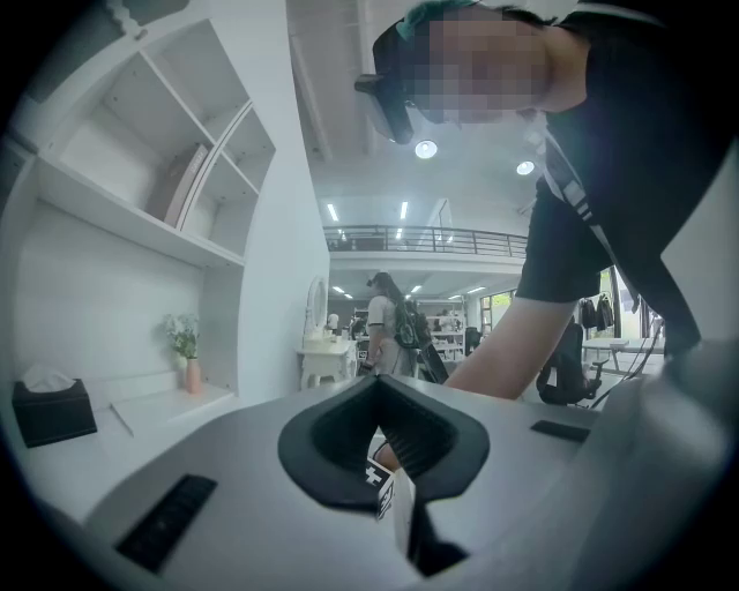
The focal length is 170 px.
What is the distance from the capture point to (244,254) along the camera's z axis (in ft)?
1.922

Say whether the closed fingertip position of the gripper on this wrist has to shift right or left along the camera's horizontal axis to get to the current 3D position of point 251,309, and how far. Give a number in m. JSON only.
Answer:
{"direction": "left", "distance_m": 0.600}

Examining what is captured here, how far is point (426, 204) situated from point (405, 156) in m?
1.589

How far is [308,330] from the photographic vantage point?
1.840m

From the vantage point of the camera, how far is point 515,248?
4.593 m

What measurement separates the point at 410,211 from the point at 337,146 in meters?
2.936

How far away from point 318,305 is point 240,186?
1744 mm

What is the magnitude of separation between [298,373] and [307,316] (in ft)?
2.007

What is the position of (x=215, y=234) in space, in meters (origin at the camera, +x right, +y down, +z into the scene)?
(-0.696, -0.257, 0.607)

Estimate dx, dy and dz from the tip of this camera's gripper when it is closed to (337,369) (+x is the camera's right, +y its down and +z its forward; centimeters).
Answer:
(-33.1, 70.9, 149.3)

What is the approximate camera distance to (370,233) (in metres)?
5.243

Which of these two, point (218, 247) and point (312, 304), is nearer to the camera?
point (218, 247)

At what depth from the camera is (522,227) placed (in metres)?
4.799

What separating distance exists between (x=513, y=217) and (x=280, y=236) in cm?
717.9

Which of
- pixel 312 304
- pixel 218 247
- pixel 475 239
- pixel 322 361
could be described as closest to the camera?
pixel 218 247

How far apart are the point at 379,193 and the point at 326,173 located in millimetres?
1717

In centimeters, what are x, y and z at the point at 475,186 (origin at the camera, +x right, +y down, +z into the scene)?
(330.1, -335.7, 454.0)

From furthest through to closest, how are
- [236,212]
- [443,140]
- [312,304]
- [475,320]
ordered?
[475,320], [443,140], [312,304], [236,212]

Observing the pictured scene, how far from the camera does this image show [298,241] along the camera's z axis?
4.958 feet

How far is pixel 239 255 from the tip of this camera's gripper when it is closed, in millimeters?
734

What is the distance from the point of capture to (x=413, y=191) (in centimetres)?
478.0

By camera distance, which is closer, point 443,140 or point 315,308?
point 315,308

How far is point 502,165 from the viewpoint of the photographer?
12.543 ft

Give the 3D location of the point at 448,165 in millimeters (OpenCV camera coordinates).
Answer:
(2277, -3718, 4201)

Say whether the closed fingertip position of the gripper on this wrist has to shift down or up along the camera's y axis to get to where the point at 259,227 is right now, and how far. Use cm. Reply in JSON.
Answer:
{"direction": "up", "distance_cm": 40.8}

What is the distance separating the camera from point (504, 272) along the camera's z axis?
4.282m
